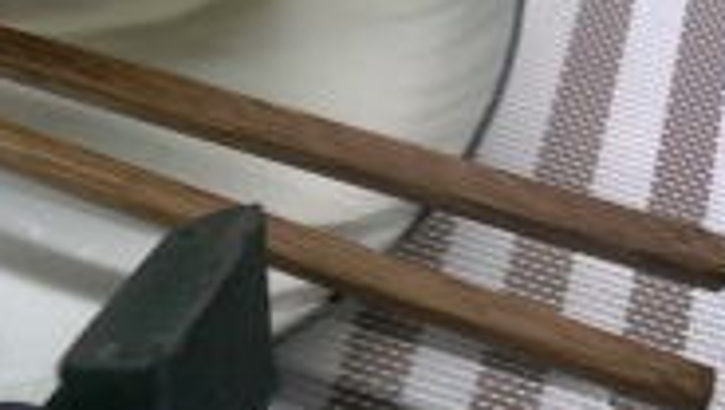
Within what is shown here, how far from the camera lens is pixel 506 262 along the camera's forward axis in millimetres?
153

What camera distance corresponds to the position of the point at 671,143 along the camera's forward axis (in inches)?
6.49

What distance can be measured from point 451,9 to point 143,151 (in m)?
0.06

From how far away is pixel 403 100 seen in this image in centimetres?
15.3

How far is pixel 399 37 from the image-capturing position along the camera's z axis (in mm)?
161

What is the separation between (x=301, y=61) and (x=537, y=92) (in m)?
0.05

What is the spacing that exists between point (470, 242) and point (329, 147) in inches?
1.79

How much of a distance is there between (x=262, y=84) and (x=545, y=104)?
5.6 cm

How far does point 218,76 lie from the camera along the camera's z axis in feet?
0.53

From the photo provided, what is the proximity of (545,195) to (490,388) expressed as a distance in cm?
4.2

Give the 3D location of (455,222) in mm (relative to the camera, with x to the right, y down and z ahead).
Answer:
(17, 3, 156)

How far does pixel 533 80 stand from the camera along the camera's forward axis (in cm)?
17.1

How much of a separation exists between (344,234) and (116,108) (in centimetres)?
3.8

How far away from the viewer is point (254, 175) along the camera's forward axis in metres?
0.15

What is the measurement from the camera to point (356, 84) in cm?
15.8

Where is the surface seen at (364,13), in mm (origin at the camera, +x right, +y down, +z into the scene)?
(1, -37, 165)

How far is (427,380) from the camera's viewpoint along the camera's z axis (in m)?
0.14

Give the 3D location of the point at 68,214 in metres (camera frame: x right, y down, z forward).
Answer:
(-0.048, 0.002, 0.147)
